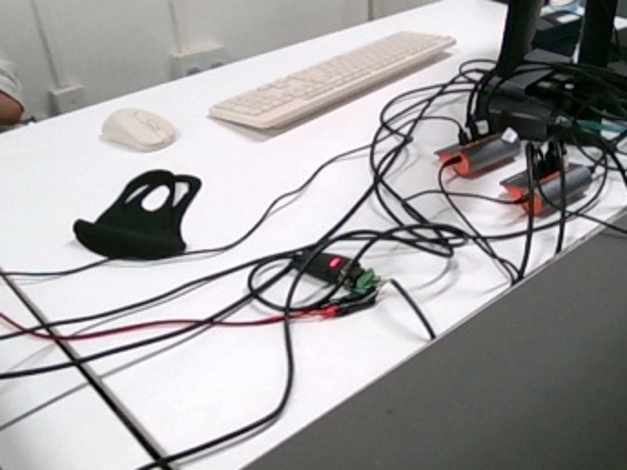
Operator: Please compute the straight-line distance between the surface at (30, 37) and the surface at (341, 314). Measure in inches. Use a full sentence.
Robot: The direct distance between the surface at (30, 37) and the surface at (341, 314) works out to 67.3 inches.
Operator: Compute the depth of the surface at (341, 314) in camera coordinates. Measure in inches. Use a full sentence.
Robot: From where the picture was taken, the surface at (341, 314) is about 26.3 inches away.
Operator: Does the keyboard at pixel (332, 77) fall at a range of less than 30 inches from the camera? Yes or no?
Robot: no
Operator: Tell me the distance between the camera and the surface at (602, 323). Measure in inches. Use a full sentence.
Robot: Seen from the camera, the surface at (602, 323) lies at a depth of 24.6 inches.
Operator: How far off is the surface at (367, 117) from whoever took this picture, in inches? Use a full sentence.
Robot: The estimated depth of the surface at (367, 117) from the camera is 40.4 inches.
